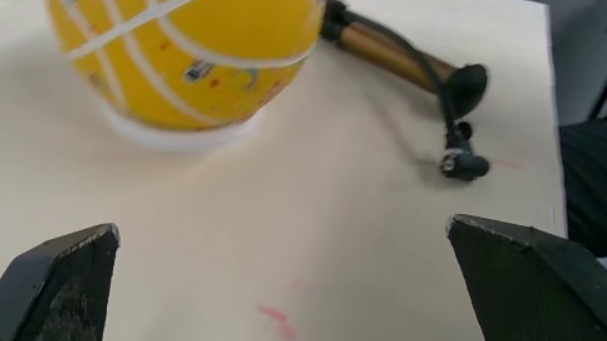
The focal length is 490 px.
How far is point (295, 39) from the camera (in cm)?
27.4
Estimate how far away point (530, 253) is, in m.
0.07
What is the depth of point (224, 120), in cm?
30.6
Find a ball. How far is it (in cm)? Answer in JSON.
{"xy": [188, 5], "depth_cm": 23.9}
